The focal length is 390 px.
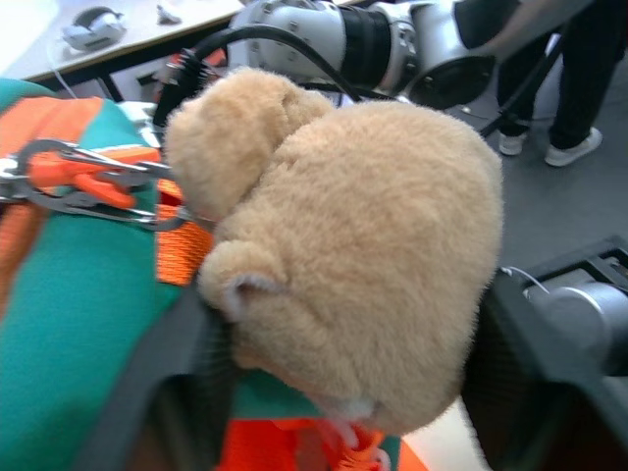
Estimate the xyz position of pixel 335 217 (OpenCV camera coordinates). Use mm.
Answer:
(4, -3, 69)

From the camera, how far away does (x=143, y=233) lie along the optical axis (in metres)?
0.100

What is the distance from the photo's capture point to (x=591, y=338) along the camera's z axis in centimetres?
32.9

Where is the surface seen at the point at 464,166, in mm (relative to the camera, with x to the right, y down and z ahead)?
(28, -13, 73)

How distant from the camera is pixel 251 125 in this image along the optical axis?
76 mm

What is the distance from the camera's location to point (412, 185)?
69 millimetres

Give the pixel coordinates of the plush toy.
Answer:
(363, 246)

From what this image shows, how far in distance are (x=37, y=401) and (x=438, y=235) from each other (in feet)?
0.264

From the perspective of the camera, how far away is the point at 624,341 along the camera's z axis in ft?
1.048

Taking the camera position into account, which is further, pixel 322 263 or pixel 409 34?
pixel 409 34

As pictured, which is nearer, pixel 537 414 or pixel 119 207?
pixel 537 414

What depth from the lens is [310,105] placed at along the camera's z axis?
0.084 metres

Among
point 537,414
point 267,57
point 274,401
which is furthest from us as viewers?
point 267,57

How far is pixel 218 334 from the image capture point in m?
0.066

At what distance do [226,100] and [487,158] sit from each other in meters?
0.053

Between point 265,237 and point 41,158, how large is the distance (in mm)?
70

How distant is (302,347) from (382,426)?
0.067 feet

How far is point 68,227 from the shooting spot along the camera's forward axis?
0.097m
